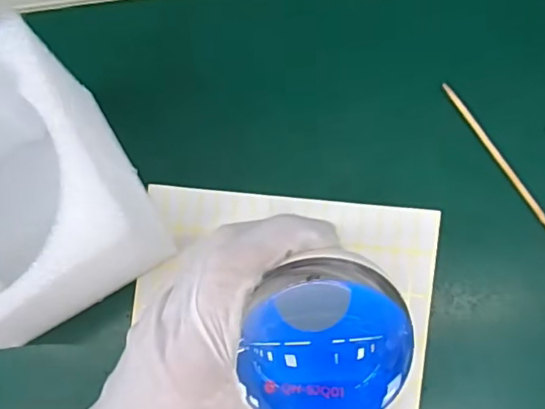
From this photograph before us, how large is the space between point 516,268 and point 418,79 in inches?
4.16

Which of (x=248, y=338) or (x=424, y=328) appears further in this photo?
(x=424, y=328)

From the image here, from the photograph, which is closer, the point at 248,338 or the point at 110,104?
the point at 248,338

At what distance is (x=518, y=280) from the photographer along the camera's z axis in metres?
0.280

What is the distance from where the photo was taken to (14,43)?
215 millimetres

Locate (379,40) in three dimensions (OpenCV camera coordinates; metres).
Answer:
(0.053, -0.081, 0.306)

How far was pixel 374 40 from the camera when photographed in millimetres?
307

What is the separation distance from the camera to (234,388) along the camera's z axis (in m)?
0.207

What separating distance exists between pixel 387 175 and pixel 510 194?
59mm

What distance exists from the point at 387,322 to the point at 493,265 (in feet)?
0.301

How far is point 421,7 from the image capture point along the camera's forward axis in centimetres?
30.5

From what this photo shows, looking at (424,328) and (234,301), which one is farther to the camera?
(424,328)

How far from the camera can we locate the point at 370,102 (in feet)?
0.991

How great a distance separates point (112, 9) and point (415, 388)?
0.247 m

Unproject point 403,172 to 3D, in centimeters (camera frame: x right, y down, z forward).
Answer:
(6.4, -1.4, 29.2)

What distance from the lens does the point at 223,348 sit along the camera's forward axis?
8.03 inches

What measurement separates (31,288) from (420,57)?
0.715 feet

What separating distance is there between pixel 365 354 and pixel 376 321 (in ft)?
0.044

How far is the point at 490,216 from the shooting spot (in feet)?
0.938

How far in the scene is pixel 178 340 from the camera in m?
0.208

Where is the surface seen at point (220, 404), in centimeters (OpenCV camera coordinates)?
(-2.0, 7.8, 20.4)
